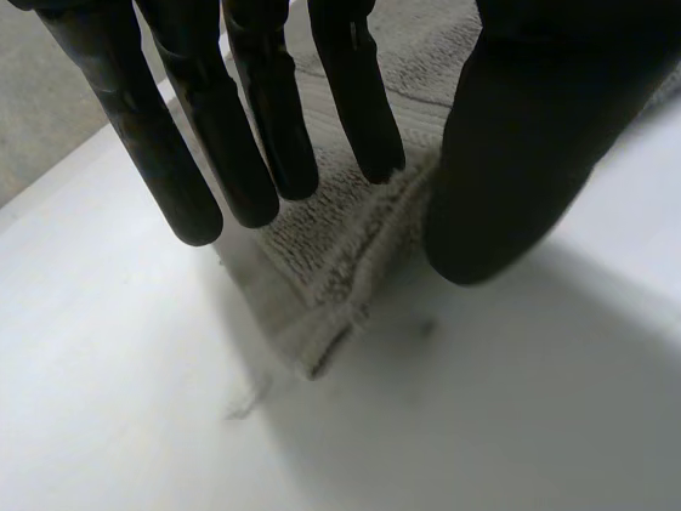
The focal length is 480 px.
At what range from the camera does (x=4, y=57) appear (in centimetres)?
52.6

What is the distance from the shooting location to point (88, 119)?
0.59 m

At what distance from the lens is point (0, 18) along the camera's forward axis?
51.1cm

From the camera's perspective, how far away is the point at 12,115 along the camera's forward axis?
1.815ft
